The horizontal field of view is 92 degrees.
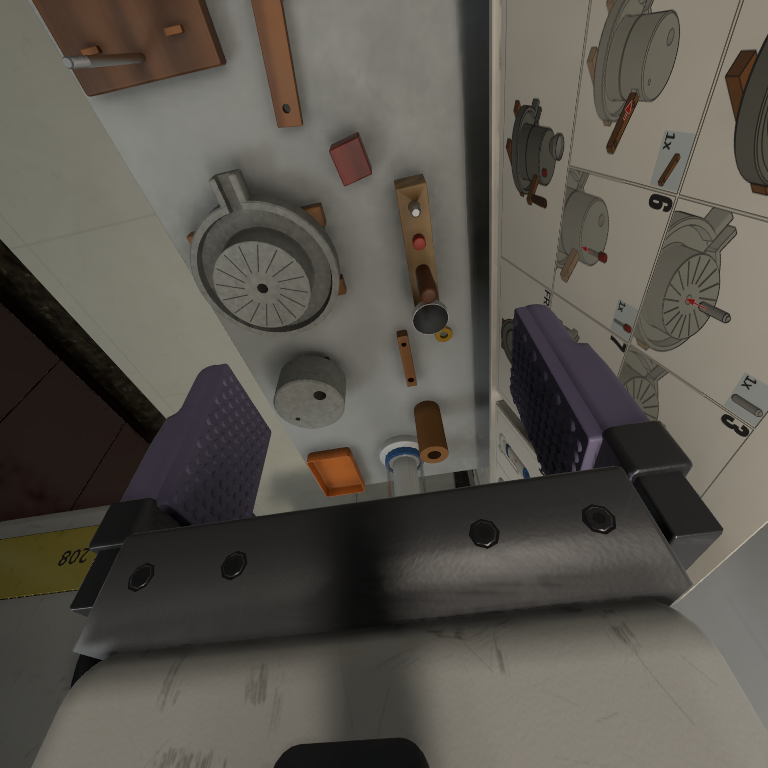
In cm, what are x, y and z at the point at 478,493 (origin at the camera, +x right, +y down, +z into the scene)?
(1.7, 1.9, 6.4)

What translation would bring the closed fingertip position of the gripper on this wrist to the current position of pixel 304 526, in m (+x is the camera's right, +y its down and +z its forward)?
(-0.012, 0.028, -0.065)

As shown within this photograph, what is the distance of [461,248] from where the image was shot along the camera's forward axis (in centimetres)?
57.0

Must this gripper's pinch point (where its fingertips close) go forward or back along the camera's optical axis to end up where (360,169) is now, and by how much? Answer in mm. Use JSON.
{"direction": "forward", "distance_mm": 329}

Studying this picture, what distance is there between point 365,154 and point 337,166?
0.123 feet

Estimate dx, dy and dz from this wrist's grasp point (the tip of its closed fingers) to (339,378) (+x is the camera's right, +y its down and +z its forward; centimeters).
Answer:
(-8.0, -0.8, 54.9)

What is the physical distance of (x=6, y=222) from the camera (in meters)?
1.263

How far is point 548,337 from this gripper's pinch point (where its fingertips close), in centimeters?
5.8

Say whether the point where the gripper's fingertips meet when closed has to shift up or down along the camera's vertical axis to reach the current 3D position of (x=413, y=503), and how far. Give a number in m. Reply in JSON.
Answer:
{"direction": "down", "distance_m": 0.024}

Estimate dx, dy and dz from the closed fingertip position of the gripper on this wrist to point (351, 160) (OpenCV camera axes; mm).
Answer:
(-38, -275, 322)

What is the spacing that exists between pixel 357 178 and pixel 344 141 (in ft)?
0.138

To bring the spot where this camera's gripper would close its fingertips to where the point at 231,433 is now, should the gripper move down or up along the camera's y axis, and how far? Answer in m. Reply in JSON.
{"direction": "down", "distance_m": 0.018}

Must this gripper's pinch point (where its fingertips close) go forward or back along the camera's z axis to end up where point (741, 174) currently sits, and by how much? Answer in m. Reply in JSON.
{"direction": "forward", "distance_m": 0.034}

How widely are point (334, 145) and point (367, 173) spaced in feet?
0.167

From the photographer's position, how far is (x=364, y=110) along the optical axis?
44.7 centimetres

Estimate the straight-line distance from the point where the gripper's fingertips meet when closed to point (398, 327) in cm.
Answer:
54.5

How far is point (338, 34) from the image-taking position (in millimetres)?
401

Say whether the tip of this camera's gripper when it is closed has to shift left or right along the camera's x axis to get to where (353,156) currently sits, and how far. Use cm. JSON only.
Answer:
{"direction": "left", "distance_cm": 3.5}

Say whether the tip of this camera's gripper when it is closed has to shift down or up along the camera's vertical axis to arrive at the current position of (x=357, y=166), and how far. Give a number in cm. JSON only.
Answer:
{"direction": "up", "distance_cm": 27.0}

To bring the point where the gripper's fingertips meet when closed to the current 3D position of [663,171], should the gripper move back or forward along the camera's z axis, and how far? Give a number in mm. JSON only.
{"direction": "forward", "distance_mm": 67}
